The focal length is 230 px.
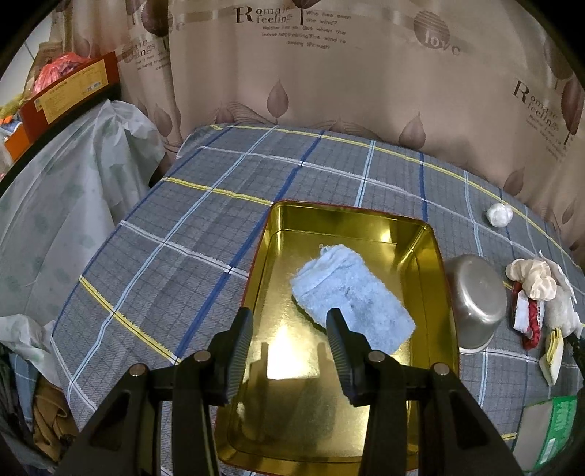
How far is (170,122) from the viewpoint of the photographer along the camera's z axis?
40.3 cm

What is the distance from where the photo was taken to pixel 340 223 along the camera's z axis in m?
0.24

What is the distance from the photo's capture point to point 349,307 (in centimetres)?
17.8

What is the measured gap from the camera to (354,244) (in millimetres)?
246

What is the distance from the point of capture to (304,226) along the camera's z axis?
246 millimetres

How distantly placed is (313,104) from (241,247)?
336mm

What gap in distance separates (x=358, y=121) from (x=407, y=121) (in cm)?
9.7

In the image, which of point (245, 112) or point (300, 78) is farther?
point (245, 112)

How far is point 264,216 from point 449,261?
0.23 metres

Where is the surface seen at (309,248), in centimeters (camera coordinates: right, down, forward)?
(2.3, -0.5, 24.3)

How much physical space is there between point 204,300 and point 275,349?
8.5 centimetres

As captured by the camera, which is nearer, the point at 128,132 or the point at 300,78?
the point at 300,78

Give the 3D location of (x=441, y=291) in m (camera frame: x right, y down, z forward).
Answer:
(0.140, 0.036, 0.170)

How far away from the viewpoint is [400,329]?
0.521ft

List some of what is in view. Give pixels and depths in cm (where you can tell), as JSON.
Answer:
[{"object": "gold metal tray", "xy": [431, 256], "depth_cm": 19.5}, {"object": "white ball", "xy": [498, 215]}, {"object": "light blue towel", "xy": [350, 296], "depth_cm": 18.0}, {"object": "steel bowl", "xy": [475, 303], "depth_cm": 15.9}]

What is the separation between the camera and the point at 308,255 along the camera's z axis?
0.24 metres

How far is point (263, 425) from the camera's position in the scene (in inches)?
5.59

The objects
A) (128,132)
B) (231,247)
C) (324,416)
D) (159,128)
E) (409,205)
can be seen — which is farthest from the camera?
(128,132)
